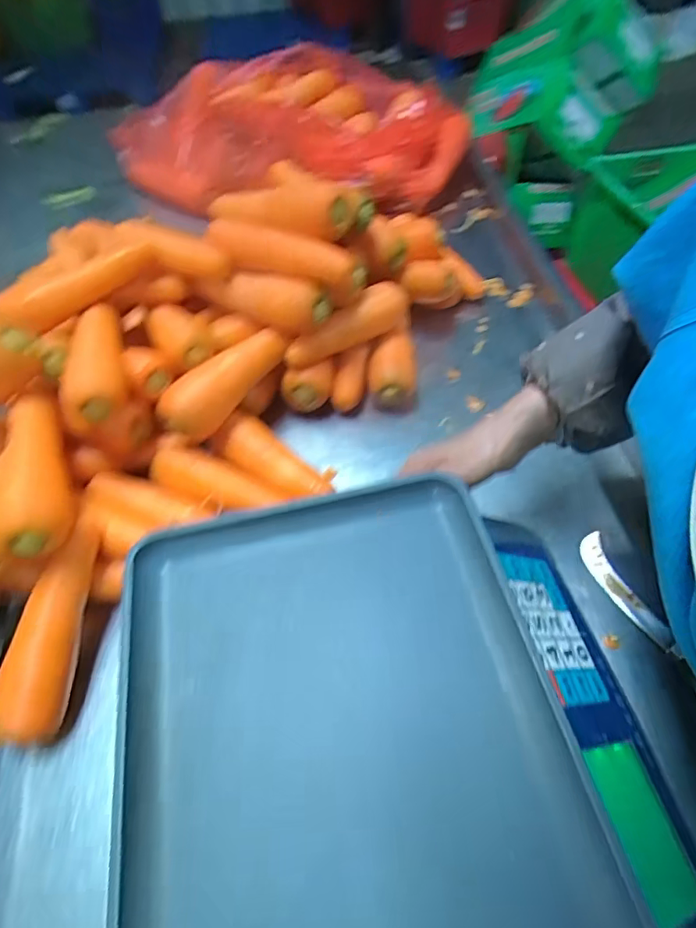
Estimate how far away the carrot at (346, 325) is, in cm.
56.6
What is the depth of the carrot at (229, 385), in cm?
52.2
